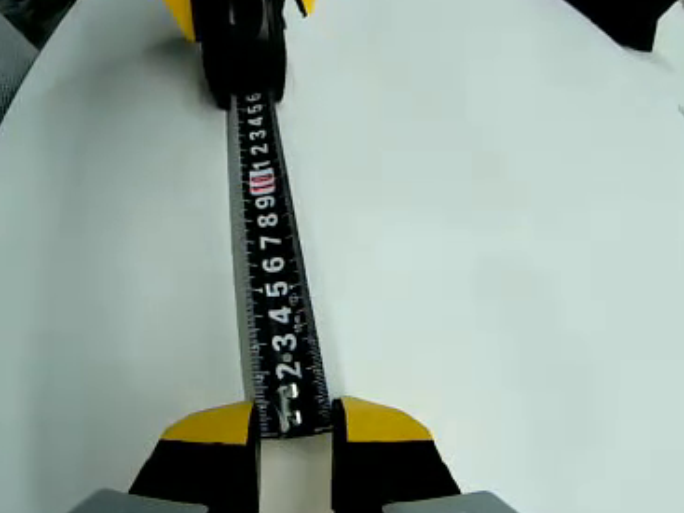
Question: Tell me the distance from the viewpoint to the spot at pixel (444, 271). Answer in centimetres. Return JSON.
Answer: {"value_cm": 16.1}

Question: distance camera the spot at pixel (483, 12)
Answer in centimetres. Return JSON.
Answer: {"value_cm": 27.1}

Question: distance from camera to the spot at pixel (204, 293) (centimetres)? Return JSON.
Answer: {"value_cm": 15.0}

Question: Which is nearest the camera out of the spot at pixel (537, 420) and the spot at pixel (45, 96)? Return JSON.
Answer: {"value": "spot at pixel (537, 420)"}

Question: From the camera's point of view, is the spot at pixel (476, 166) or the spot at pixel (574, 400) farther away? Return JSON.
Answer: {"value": "spot at pixel (476, 166)"}

